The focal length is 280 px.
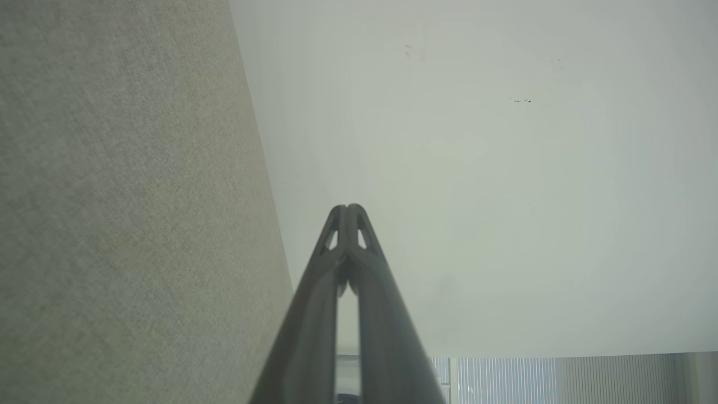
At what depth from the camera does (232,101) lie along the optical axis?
27.6cm

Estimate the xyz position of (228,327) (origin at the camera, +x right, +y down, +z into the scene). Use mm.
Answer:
(-127, 132, 266)

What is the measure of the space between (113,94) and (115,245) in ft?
0.270

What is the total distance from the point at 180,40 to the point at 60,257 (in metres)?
0.161

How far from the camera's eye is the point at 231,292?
0.271 m

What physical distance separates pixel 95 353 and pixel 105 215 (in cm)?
7.3

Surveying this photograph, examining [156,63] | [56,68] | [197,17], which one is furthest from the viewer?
[197,17]

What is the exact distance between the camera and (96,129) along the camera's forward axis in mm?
134

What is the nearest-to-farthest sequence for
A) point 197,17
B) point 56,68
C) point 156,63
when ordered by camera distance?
point 56,68 → point 156,63 → point 197,17

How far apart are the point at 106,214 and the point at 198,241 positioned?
0.268 feet

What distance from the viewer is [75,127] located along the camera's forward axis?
4.86 inches

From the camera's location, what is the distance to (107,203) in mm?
141

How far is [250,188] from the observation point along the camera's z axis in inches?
12.49

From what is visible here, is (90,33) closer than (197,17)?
Yes

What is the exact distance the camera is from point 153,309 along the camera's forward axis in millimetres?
173

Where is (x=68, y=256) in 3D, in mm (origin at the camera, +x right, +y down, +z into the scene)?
(-135, 29, 122)

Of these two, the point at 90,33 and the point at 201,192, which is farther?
the point at 201,192

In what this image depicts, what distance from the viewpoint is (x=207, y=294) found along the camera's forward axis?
231 mm

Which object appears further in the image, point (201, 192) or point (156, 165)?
point (201, 192)

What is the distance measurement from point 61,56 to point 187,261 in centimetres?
14.5

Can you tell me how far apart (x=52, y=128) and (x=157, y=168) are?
6.4 centimetres

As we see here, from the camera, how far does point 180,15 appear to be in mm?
196

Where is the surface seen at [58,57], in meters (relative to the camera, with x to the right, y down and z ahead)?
(-0.134, -0.061, 0.114)
